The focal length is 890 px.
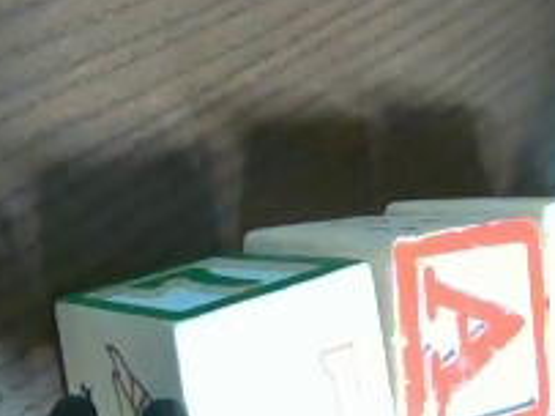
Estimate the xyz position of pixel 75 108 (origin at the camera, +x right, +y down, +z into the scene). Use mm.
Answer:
(-28, -14, 119)

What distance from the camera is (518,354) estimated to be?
0.126 m

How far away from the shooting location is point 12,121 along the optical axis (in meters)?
0.113

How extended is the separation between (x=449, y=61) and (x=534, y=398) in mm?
67

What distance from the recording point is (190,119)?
0.433ft

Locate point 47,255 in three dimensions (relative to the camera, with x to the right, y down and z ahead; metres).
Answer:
(-0.031, 0.006, 0.116)

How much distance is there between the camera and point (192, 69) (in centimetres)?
13.2

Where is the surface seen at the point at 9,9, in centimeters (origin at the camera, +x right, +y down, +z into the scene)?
(-3.6, -2.6, 11.3)

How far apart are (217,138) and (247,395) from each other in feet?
0.159

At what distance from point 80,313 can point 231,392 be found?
0.024m

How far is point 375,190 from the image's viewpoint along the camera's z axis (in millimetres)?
158

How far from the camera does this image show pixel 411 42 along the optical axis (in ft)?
0.538

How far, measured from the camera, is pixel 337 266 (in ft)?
0.359

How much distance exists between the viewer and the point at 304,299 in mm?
102

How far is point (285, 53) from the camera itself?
0.144m

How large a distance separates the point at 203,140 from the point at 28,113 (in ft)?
0.095
